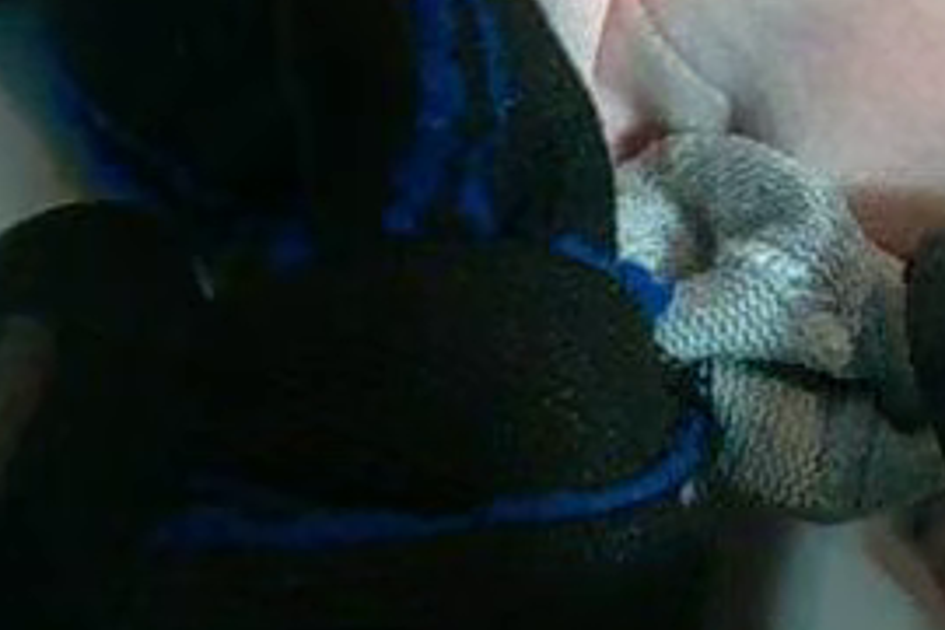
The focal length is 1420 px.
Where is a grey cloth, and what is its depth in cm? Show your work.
Position in the image: (782, 309)
Endpoints: (707, 133), (867, 514)
Apparent size = √((867 - 707)² + (514 - 133)²) = 413 px
Real size ≈ 3.1 cm
Depth = focal length · real size / apparent size = 1420 · 3.1 / 413 = 10.7 cm
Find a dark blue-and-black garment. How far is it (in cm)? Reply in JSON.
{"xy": [222, 589], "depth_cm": 9.2}
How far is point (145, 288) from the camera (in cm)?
8.8
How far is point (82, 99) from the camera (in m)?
0.12
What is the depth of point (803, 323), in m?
0.10
